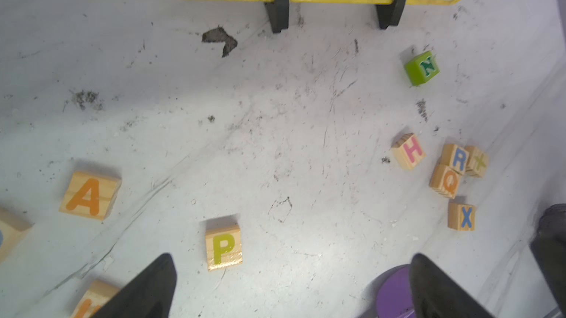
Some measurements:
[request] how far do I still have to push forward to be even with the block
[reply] 0.087 m
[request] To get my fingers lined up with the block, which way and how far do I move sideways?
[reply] 0.159 m left
